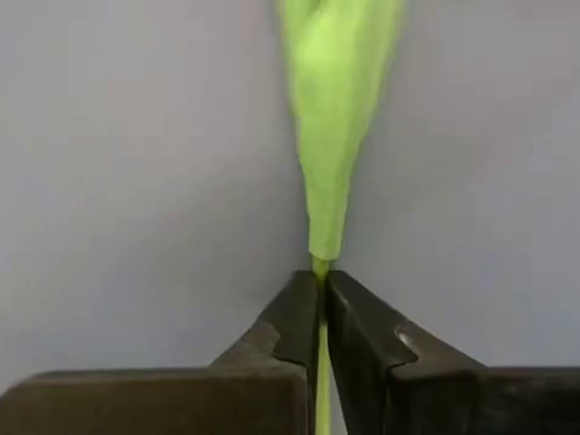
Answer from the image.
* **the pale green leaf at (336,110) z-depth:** 4 inches
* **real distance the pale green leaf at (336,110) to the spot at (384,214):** 1 inch
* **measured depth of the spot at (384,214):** 4 inches
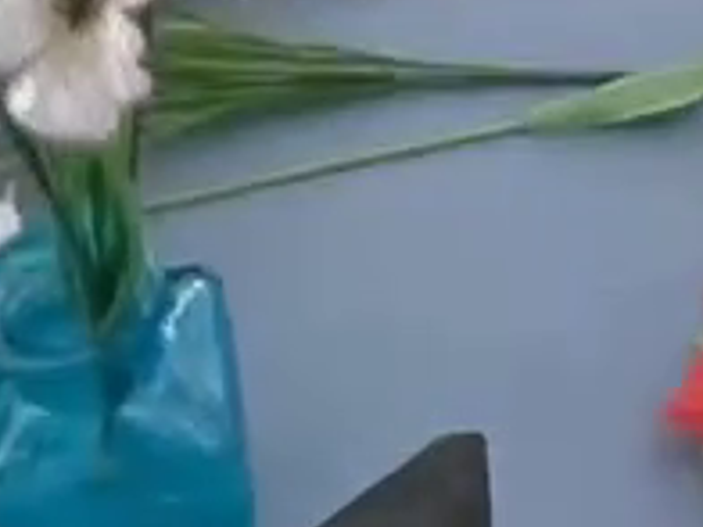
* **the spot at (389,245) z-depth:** 18 inches
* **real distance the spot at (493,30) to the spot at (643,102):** 3 inches
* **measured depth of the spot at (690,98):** 19 inches
